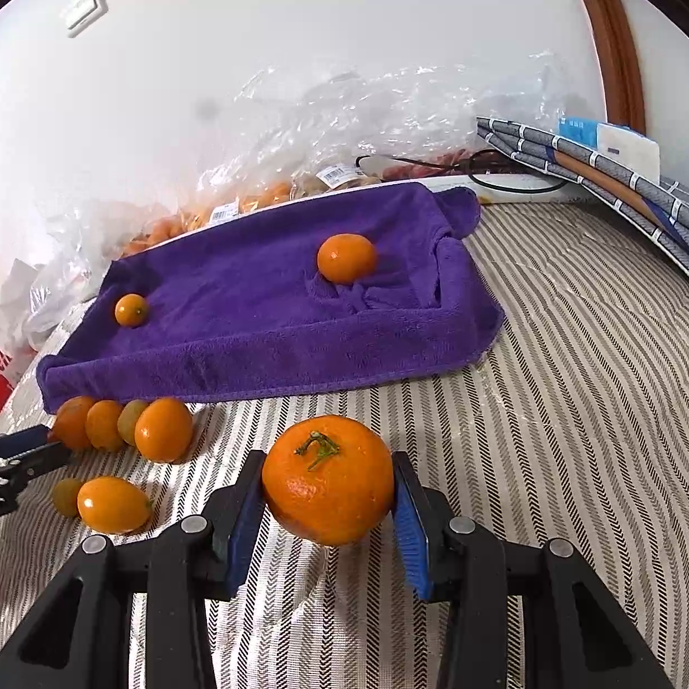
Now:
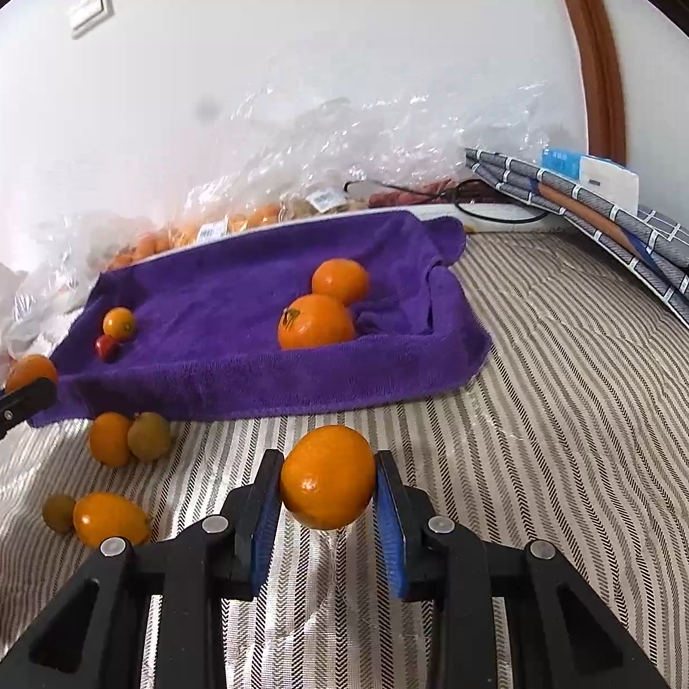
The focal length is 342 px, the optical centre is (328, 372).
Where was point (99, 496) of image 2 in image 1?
[104, 479]
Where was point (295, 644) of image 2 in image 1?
[282, 634]
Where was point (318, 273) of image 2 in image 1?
[323, 249]
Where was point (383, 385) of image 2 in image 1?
[387, 362]
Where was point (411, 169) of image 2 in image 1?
[422, 141]
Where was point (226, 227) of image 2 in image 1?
[237, 208]
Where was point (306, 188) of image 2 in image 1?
[316, 165]
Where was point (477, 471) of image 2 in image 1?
[484, 456]
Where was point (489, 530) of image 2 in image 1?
[492, 521]
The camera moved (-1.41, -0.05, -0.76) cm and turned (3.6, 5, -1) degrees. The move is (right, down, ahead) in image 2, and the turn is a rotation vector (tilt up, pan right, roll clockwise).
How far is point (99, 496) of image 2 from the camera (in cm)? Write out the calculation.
In image 1: (104, 479)
Lens distortion: too large to triangulate
Estimated depth ≈ 13.2 cm
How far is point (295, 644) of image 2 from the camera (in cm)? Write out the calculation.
In image 1: (282, 634)
Lens distortion: too large to triangulate
Estimated depth ≈ 9.6 cm
